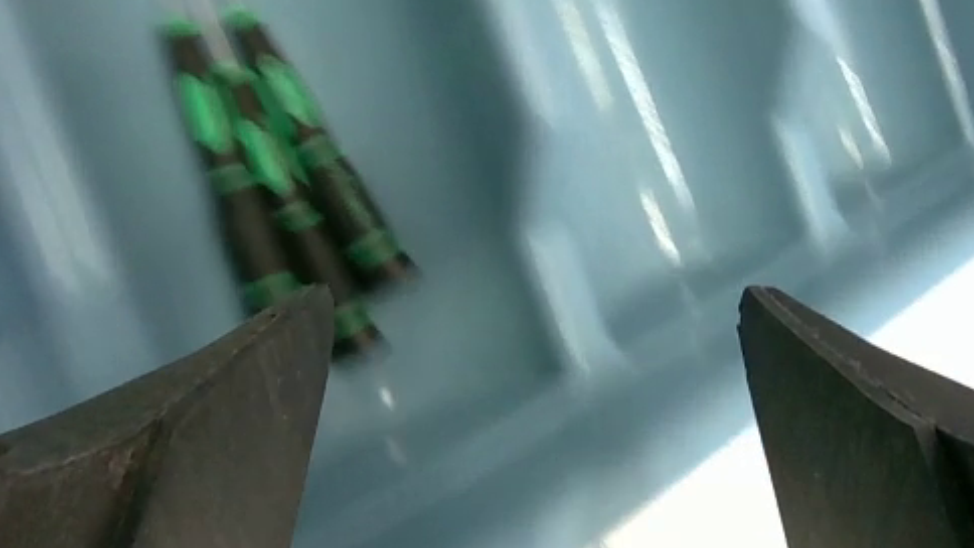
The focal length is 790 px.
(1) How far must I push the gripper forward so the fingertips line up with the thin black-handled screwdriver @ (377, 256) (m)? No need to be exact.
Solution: Approx. 0.07 m.
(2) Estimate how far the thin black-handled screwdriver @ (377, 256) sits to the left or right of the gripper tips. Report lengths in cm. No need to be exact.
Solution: Left by 5 cm.
